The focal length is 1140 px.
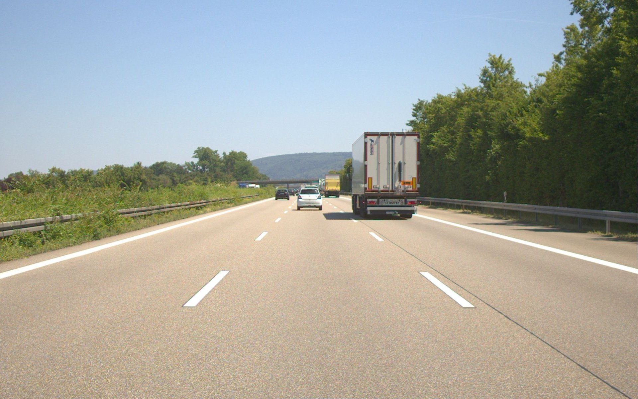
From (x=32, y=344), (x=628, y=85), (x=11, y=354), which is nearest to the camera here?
(x=11, y=354)

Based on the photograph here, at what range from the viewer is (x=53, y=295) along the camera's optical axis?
15.5 meters

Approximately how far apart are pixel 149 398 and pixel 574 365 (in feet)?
12.3

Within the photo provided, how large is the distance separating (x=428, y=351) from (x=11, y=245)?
14.5 meters

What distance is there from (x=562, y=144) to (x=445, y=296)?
41699 mm

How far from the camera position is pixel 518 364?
9759 mm

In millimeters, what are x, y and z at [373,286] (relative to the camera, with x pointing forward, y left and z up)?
(17256, -867, -1368)

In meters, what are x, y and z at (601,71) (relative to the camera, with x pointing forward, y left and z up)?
(47.87, -11.98, 5.18)

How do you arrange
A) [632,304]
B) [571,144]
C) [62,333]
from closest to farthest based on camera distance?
[62,333]
[632,304]
[571,144]

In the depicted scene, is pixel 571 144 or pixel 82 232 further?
pixel 571 144

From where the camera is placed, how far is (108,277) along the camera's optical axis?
61.3 feet

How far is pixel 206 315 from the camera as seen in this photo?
13.3 m

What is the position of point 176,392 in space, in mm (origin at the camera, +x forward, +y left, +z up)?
(8456, 1042, -1455)

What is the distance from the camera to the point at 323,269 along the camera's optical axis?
20.9 meters

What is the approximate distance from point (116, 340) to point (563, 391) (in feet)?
15.3

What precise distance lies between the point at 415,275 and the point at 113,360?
33.5ft

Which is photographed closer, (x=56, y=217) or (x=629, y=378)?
(x=629, y=378)

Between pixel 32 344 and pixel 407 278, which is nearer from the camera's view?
pixel 32 344

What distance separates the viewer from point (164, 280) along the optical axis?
59.8 ft

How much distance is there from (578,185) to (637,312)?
132ft

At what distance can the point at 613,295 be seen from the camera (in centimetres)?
1610

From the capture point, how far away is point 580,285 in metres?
17.7

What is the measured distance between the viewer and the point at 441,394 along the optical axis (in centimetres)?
836
